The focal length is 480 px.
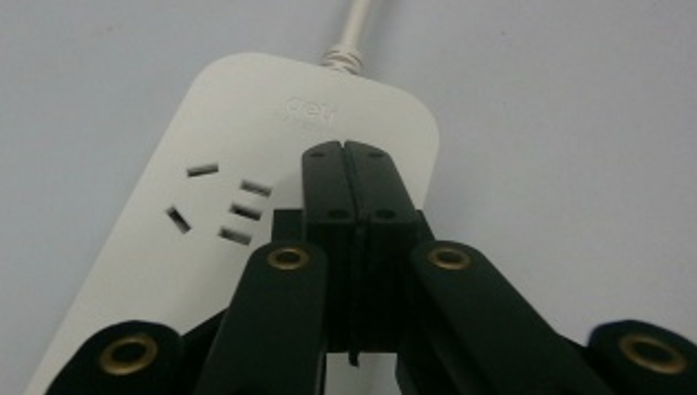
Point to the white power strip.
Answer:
(219, 232)

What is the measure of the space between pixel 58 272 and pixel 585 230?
0.522 feet

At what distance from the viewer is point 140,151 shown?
155mm

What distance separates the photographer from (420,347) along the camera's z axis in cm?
7.5

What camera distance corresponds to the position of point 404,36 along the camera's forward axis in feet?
0.596

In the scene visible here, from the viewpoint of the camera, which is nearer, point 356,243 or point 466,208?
point 356,243

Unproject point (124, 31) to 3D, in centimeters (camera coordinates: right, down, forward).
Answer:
(-8.7, -6.4, 17.9)

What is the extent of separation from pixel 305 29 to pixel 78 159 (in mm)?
94

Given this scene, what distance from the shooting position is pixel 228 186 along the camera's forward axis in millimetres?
117

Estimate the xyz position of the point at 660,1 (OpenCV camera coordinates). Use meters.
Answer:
(0.118, -0.075, 0.193)

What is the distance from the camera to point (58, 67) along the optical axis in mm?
171

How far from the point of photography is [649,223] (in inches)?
5.97

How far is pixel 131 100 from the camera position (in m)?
0.165

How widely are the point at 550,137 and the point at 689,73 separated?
0.059 m

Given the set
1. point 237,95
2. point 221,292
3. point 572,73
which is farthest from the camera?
point 572,73

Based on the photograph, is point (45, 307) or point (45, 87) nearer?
point (45, 307)

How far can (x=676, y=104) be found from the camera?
172 mm

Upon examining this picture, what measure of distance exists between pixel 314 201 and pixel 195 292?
0.131ft
